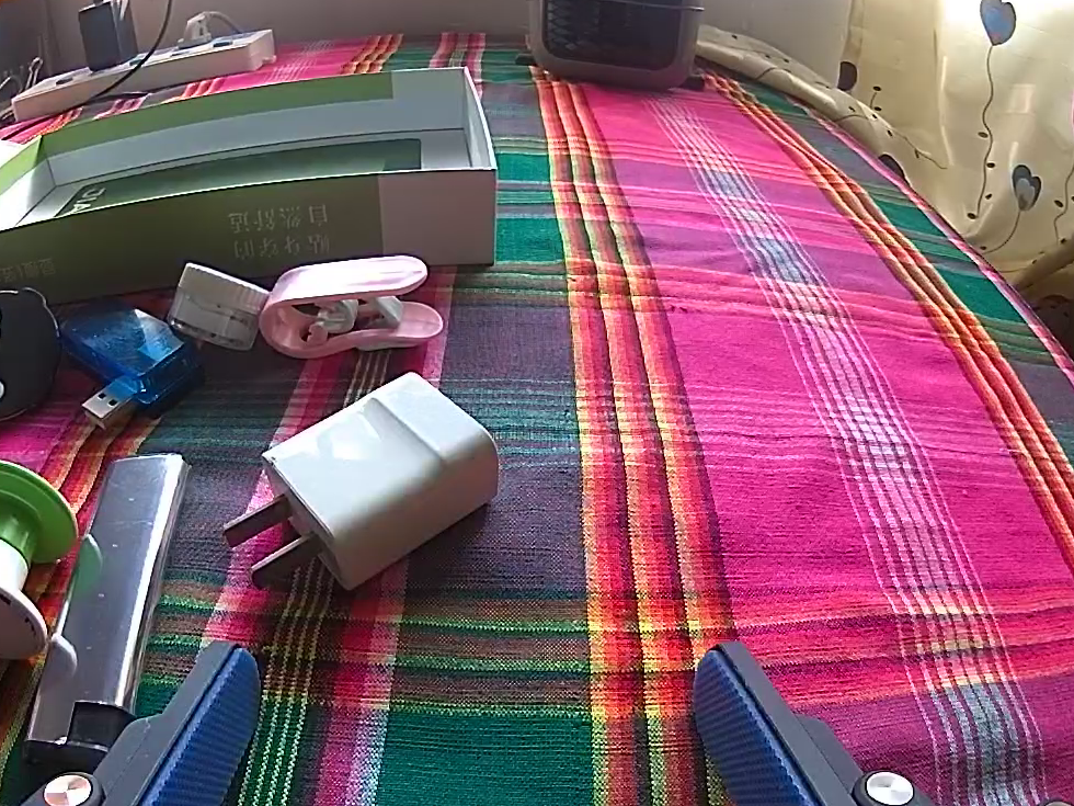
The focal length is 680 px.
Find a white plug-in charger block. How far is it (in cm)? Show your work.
Position in the image: (388, 476)
Opposite edges: (317, 424), (404, 556)
Span in pixels = sqrt((404 - 317)^2 + (556 - 424)^2) = 158 px
True span: about 3.3 cm
Depth = focal length * true span / span in pixels = 680 * 3.3 / 158 = 14.2 cm
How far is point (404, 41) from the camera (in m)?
0.53
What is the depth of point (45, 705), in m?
0.10
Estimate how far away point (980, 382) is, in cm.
18.5
